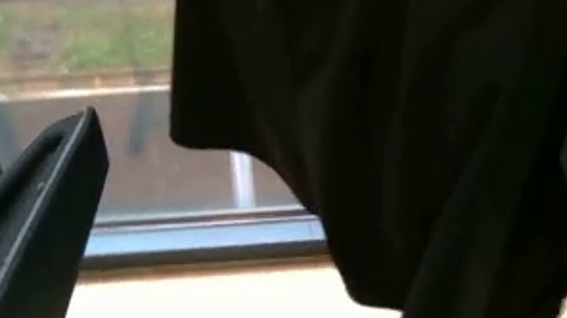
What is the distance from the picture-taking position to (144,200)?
1.483m

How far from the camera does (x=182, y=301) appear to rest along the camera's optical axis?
148.3 centimetres

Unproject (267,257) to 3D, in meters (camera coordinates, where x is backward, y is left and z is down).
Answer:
(-1.561, 0.040, 0.247)

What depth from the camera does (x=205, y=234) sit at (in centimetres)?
154.4

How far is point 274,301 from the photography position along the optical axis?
1.473 metres

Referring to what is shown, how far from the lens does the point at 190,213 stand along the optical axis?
1.530 metres

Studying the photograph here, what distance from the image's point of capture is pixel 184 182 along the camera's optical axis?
4.766ft

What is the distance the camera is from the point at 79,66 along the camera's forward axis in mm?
1206

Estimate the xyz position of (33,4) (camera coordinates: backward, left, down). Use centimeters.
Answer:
(-109.8, 44.1, -27.3)

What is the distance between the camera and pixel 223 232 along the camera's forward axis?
1.543 meters

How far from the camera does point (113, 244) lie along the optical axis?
1528 mm

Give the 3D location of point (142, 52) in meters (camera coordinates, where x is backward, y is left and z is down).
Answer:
(-1.201, 0.271, -0.205)
